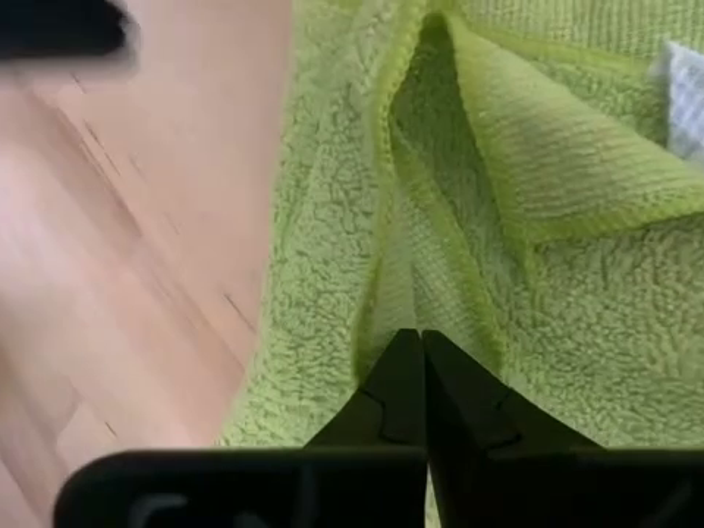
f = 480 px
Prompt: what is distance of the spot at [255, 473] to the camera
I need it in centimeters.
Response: 4cm

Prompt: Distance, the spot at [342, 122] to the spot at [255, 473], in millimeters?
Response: 114mm

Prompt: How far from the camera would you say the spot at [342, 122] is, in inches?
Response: 5in

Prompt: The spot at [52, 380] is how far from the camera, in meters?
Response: 0.24m

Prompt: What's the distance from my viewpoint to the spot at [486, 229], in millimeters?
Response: 123mm

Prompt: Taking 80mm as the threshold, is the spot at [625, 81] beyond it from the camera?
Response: Yes

